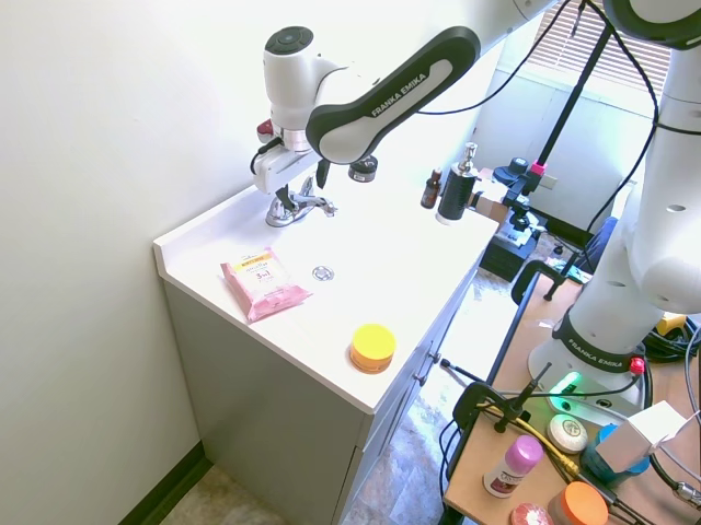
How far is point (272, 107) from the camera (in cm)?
68.1
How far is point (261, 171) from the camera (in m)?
0.729
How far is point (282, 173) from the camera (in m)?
0.765
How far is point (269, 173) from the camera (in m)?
0.740
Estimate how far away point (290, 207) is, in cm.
87.3
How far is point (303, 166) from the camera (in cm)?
79.9
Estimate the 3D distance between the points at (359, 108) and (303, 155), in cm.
23.9
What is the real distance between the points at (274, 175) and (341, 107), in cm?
22.2
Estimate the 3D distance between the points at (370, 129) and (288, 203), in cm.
32.4
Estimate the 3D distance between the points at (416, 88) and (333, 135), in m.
0.124
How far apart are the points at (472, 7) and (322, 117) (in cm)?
21.9
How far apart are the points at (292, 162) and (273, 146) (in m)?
0.057
